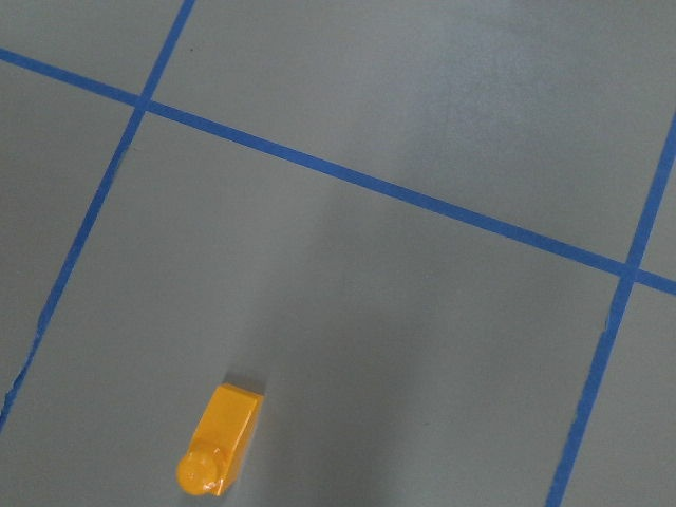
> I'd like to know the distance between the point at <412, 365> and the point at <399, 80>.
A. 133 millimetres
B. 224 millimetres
B
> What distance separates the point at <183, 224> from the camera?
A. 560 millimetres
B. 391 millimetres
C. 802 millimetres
B
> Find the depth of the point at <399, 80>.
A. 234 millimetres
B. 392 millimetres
B
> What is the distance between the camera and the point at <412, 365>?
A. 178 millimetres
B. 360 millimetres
B
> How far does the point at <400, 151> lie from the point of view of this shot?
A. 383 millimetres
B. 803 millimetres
A
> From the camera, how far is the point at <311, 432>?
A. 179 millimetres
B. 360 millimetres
B
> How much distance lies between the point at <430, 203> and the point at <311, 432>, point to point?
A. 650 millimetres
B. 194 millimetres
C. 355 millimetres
B
